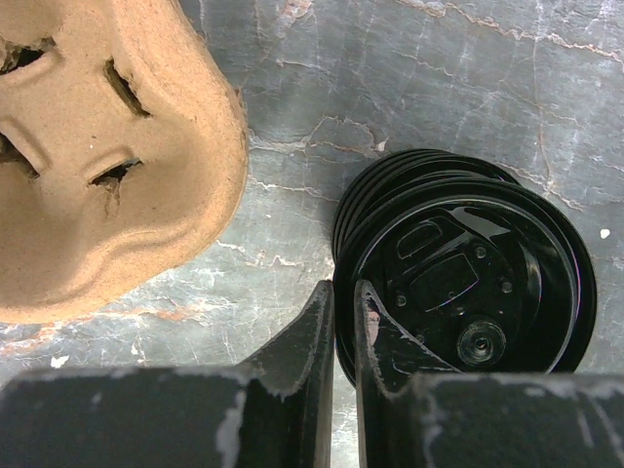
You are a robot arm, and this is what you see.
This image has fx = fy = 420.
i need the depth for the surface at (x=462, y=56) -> about 19.8 cm
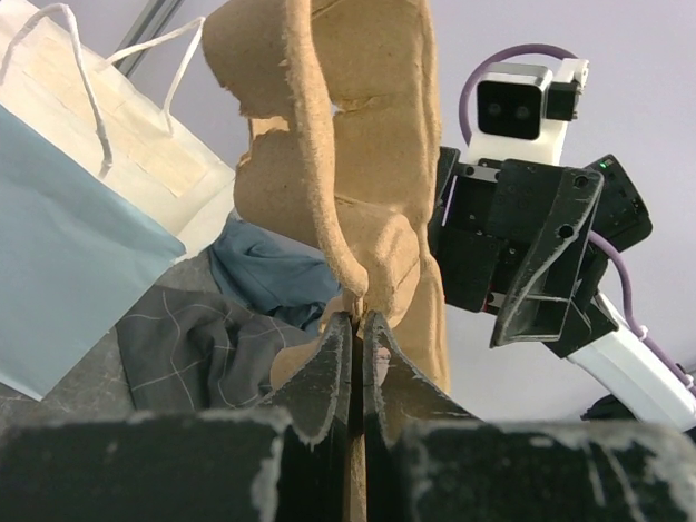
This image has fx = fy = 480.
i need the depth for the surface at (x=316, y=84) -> about 11.5 cm
